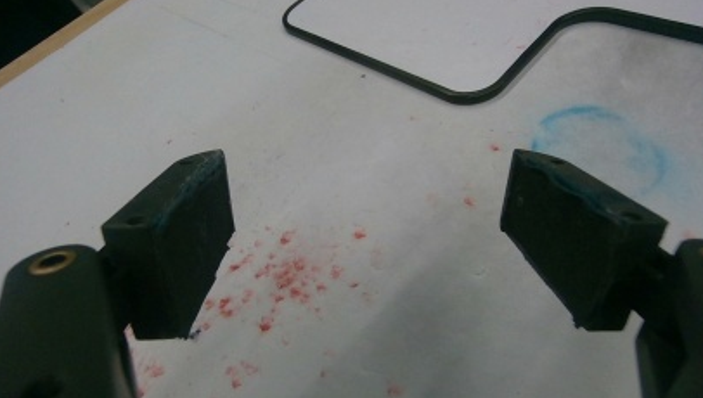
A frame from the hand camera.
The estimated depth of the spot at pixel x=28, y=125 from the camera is 26 cm.
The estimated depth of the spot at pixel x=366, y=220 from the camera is 16 cm.
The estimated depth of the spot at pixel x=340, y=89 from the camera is 20 cm.
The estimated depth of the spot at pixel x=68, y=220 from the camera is 20 cm.
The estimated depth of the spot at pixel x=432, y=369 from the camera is 12 cm.
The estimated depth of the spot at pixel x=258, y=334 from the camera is 14 cm.
